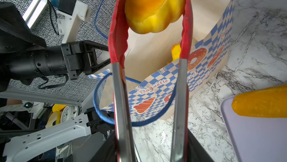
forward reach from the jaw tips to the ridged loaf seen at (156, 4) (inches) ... 1.9
